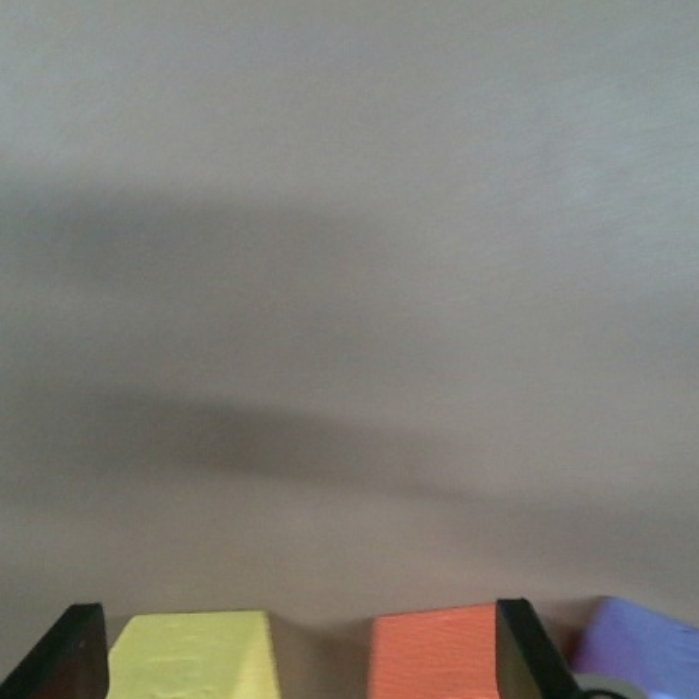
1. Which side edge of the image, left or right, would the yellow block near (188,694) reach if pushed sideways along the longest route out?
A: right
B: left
A
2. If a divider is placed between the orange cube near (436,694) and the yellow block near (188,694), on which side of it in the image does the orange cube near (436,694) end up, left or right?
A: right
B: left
A
